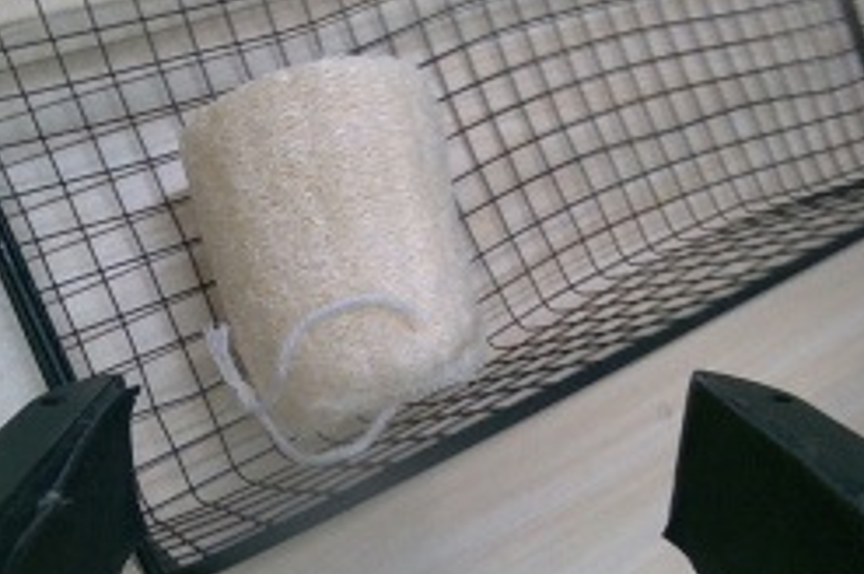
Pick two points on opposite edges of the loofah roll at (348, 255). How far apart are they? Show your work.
Physical size ≈ 5.9 cm
Opposite edges: (213, 286), (462, 230)
Size in pixels = √((462 − 213)² + (286 − 230)²) = 255 px
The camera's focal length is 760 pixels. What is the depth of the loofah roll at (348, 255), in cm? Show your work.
Depth = focal length × physical size / size in pixels = 760 × 5.9 / 255 = 17.6 cm
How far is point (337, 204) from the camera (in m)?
0.164
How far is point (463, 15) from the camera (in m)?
0.254
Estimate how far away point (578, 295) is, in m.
0.261
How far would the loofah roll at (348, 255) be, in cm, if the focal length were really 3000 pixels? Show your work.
Depth = focal length × physical size / size in pixels = 3000 × 5.9 / 255 = 69.4 cm
